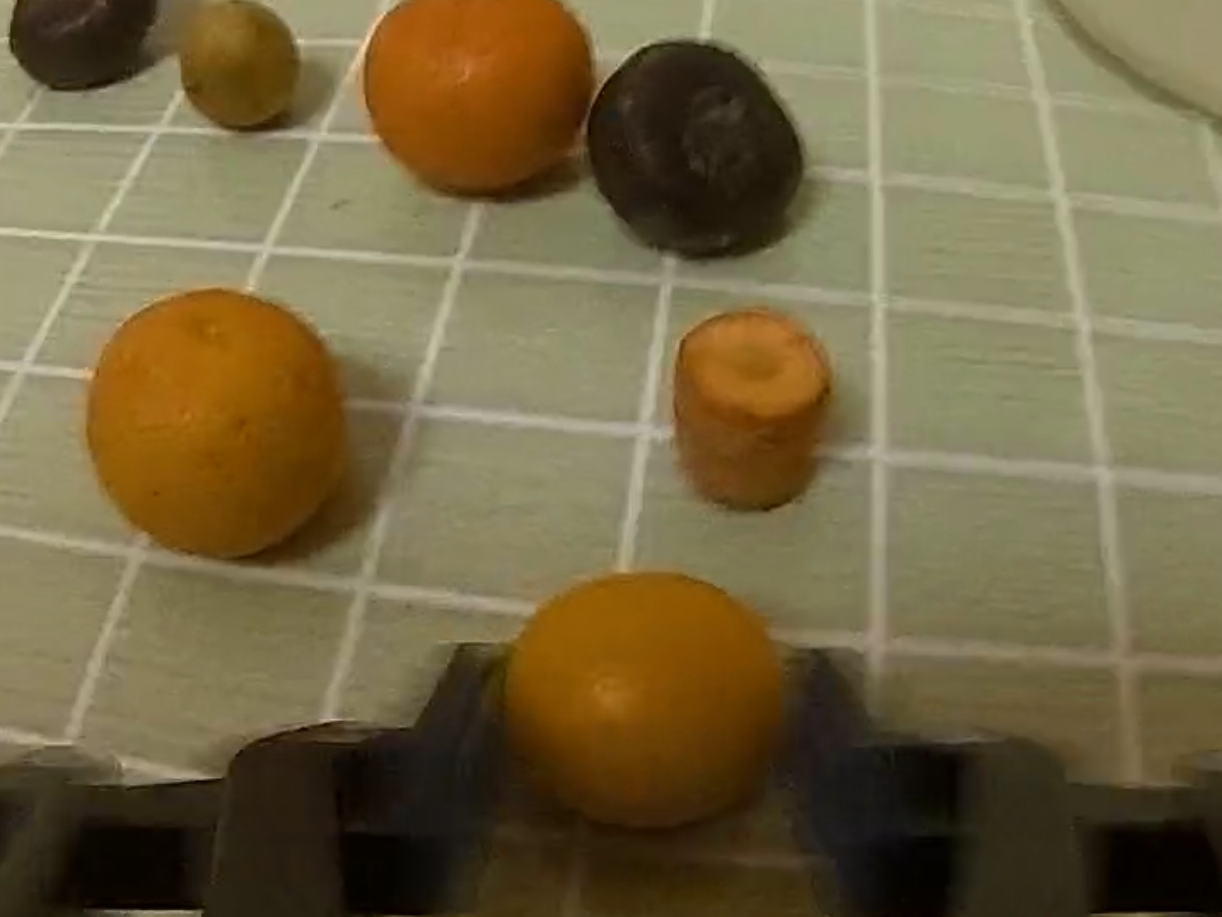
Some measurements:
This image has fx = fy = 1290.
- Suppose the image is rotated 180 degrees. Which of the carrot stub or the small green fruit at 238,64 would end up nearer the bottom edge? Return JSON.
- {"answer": "the small green fruit"}
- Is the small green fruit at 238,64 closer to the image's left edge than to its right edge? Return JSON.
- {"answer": "yes"}
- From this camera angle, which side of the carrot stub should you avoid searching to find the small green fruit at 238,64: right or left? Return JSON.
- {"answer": "right"}
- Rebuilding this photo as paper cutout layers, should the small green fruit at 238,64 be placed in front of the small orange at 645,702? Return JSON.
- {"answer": "no"}
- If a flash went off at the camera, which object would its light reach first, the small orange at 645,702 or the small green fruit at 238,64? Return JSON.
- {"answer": "the small orange"}
